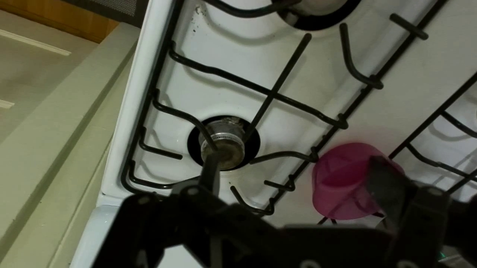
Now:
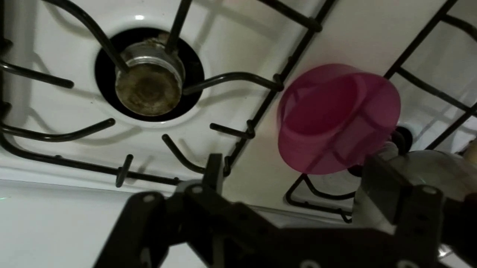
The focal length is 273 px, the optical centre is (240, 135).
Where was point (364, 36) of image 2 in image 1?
[380, 123]
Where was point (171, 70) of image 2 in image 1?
[239, 142]
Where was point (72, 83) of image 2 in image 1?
[181, 156]
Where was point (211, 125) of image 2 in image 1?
[265, 181]
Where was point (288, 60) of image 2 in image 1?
[322, 138]
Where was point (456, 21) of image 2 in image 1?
[450, 118]
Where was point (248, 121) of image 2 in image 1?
[289, 175]
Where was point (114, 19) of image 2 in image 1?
[207, 111]
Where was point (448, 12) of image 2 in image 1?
[445, 110]
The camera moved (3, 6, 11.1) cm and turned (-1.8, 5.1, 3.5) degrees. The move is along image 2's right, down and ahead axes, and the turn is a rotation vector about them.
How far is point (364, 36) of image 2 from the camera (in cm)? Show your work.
Same point in image 1: (380, 123)
Lens distortion: small
Without the rotation = (380, 123) rotated by (1.8, -5.1, -3.5) degrees = (350, 108)
Shift in y = 108 - 36 = 72 px
Pixels from centre = 108 - 135 = -27 px
Depth = (focal length * move down - pixels from centre * move ahead) / shift = (273 * 6 - (-27) * 11.1) / 72 = (1638 - (-299.7)) / 72 = 1937.7 / 72 = 26.9 cm
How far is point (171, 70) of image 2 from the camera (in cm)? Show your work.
Same point in image 1: (239, 142)
Lens distortion: small
Without the rotation = (239, 142) rotated by (1.8, -5.1, -3.5) degrees = (215, 134)
Shift in y = 134 - 70 = 64 px
Pixels from centre = 134 - 135 = -1 px
Depth = (focal length * move down - pixels from centre * move ahead) / shift = (273 * 6 - (-1) * 11.1) / 64 = (1638 - (-11.1)) / 64 = 1649.1 / 64 = 25.8 cm
